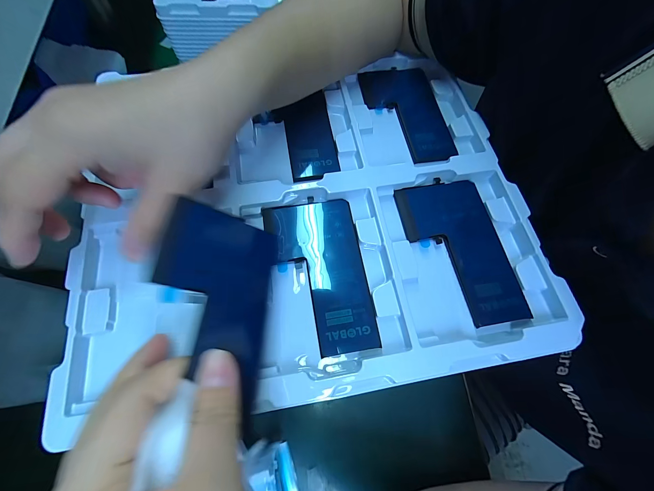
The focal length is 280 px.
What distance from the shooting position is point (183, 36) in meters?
0.366

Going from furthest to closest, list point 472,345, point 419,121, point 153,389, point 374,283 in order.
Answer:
point 419,121 > point 374,283 > point 472,345 > point 153,389

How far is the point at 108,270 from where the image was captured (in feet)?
0.626

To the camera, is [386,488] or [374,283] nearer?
[374,283]

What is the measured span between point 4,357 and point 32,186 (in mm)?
245

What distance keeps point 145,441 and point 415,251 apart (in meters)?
0.179

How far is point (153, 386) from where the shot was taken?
0.375ft

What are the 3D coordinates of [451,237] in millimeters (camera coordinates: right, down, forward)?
(91, -6, 203)

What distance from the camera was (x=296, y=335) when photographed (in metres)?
0.178

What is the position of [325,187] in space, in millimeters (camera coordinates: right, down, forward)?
(-1, -44, 209)

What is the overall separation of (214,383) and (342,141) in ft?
0.648

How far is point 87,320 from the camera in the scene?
175 millimetres

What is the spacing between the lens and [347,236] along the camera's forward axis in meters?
0.202

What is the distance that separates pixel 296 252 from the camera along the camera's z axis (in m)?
0.197

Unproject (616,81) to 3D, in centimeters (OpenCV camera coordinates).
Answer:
(14.5, -8.2, 13.9)

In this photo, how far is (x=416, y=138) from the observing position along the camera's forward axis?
239 millimetres

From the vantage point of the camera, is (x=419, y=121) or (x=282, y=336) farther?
(x=419, y=121)

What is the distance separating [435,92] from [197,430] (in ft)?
0.999

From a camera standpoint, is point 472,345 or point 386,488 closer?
point 472,345

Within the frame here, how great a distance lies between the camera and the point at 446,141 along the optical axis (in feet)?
0.776

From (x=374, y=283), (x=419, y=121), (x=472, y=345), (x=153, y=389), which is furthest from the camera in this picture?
(x=419, y=121)

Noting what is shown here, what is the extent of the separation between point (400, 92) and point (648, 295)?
22.9 cm

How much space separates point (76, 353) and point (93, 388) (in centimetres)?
2.3
